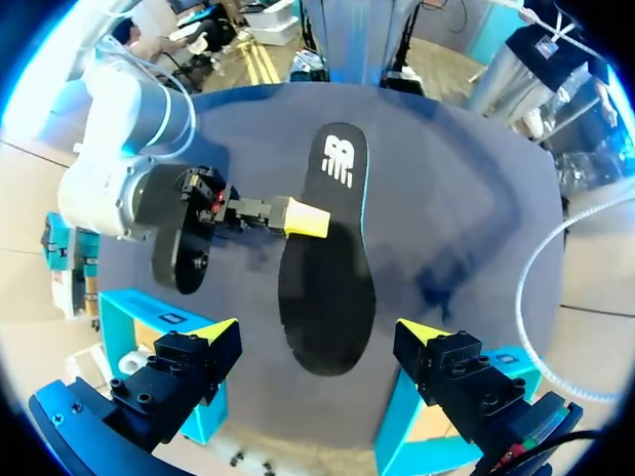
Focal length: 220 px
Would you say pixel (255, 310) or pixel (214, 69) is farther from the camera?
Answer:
Ranking pixel (255, 310) and pixel (214, 69) by depth, the farther comes out as pixel (214, 69).
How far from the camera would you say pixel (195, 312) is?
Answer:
From the look of it, pixel (195, 312) is 45.0cm from the camera.
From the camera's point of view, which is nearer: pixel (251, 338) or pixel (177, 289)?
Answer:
In the comparison between pixel (251, 338) and pixel (177, 289), the closer to the camera is pixel (177, 289).
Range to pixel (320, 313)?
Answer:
Pixel (320, 313) sits 18.4cm from the camera.
